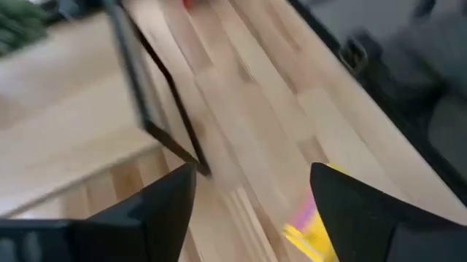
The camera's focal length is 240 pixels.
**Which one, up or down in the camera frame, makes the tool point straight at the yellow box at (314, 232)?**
I'd say down.

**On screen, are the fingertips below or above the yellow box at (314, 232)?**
The fingertips appear above the yellow box at (314, 232) in the photo.

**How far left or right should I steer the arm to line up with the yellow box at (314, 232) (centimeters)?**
5.2 centimeters to the right, more or less.

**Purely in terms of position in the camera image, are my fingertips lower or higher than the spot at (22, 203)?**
In the camera image, the fingertips appear higher than the spot at (22, 203).

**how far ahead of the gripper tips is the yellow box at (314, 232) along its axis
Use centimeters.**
4.9 centimeters from the fingertips.

